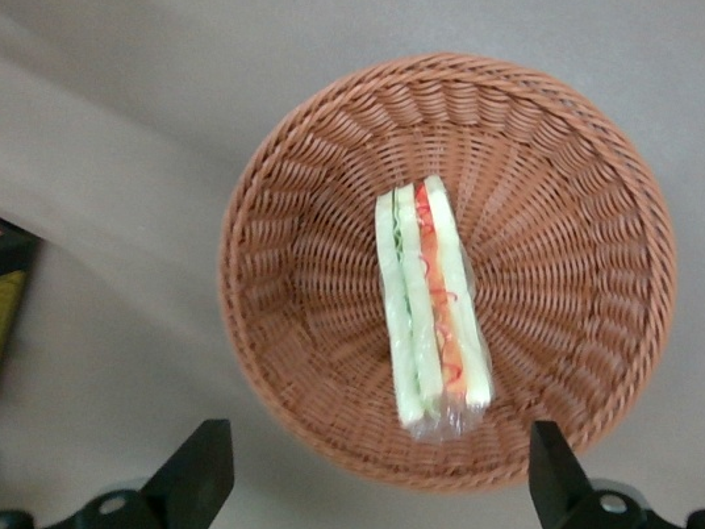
Which way the sandwich moves to reach the basket located at (578, 205), left or right in the image: right.
Along the image's vertical axis, the sandwich is displaced from the basket located at (578, 205) in this direction: down.
